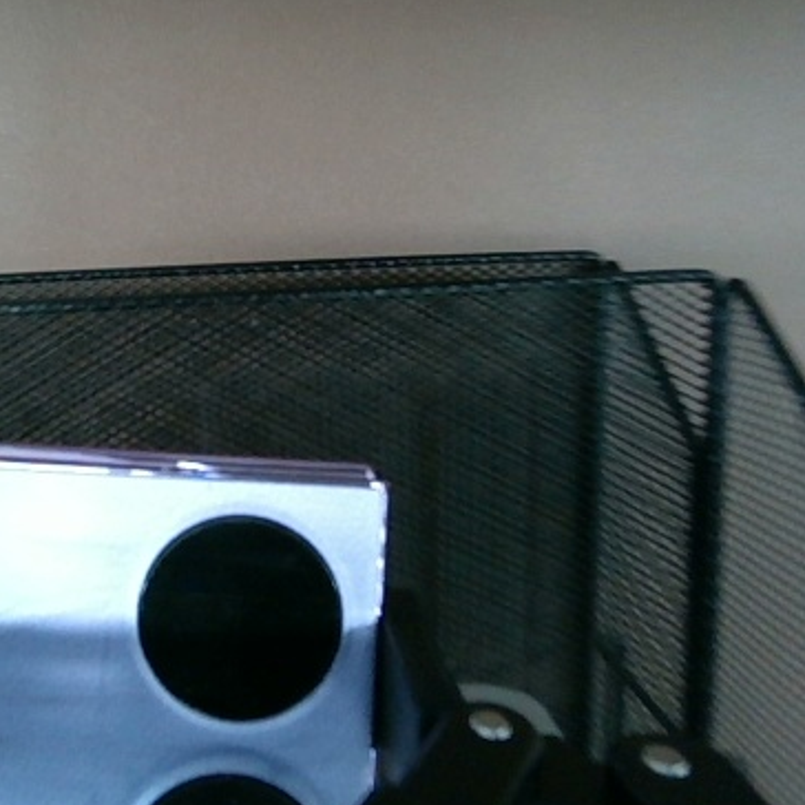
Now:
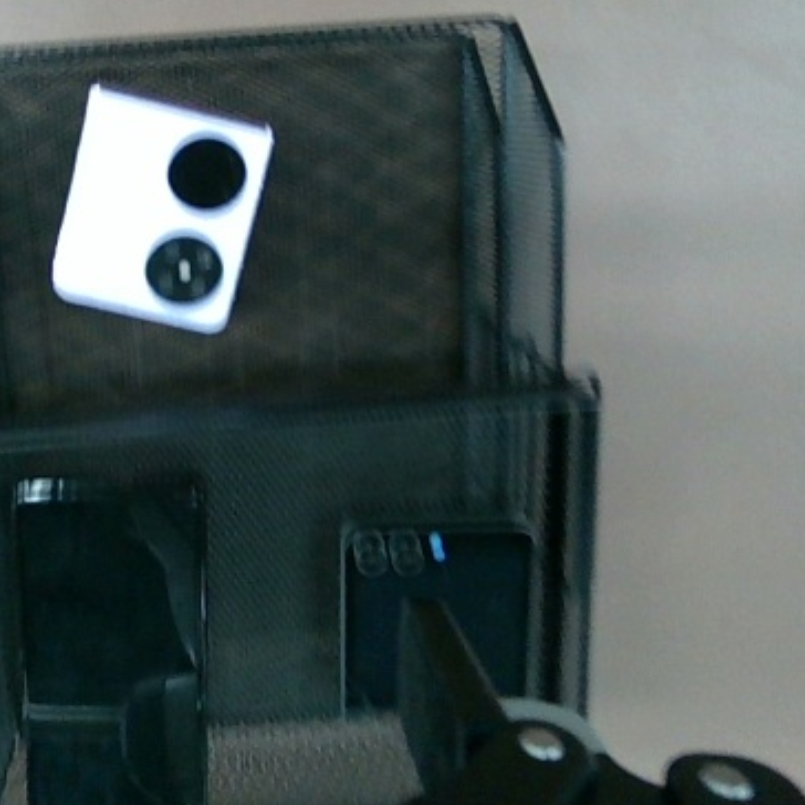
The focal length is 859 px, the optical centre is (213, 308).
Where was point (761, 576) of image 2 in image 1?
out of view
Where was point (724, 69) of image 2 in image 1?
out of view
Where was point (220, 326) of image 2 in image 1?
hidden
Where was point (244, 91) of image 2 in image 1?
[275, 334]
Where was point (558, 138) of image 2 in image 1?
out of view
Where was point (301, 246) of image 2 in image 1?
hidden
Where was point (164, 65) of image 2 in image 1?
[156, 293]
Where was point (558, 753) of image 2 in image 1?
on the gripper
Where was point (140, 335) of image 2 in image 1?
hidden
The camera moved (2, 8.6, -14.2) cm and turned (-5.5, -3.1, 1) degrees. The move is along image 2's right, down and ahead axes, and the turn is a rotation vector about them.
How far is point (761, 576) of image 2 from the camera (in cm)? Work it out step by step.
Match in image 1: out of view, so can't triangulate
Depth by eye ≈ 47.6 cm
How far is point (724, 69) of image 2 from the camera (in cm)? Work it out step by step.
Match in image 1: out of view, so can't triangulate
Depth by eye ≈ 41.7 cm
